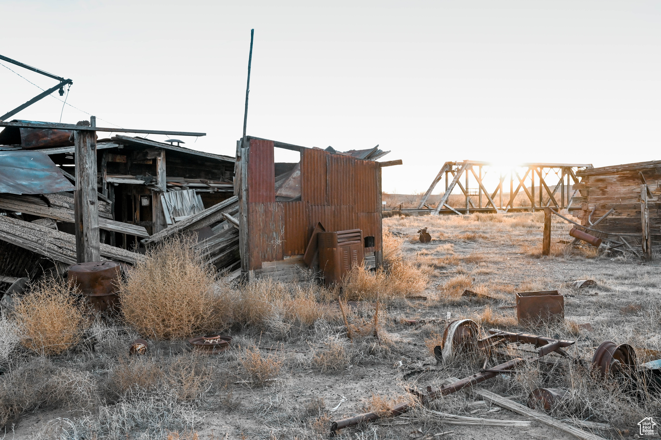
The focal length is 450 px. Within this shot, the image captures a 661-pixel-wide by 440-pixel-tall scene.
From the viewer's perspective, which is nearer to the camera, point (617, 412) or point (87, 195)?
point (617, 412)

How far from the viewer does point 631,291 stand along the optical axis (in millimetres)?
9109

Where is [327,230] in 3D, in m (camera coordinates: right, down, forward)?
(-0.06, 0.25, 9.98)

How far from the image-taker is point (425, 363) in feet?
17.1

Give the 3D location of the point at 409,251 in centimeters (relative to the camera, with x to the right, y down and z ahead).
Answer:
(301, 121, 1714)

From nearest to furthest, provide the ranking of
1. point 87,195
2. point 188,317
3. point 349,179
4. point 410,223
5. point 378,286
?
point 188,317
point 87,195
point 378,286
point 349,179
point 410,223

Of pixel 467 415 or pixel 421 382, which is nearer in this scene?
pixel 467 415

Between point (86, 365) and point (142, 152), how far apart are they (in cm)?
1122

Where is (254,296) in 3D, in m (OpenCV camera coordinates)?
(-1.20, 1.21, 7.08)

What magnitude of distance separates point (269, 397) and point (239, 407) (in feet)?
1.08

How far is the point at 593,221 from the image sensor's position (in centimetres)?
1589

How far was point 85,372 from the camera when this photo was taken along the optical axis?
4691 mm

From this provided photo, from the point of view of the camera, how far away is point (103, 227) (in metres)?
11.3

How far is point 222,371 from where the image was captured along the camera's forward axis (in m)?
4.89

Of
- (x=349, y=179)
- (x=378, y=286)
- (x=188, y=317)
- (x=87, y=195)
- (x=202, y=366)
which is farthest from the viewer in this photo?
(x=349, y=179)

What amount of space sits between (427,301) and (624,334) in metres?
3.36

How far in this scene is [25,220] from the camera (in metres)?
10.4

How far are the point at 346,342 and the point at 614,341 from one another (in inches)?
130

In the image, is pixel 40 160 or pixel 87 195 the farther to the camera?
pixel 40 160

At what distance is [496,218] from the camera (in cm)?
3077

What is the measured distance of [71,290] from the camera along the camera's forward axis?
6.61m

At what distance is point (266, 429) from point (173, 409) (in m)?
0.91

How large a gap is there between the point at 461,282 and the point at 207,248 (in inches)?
218
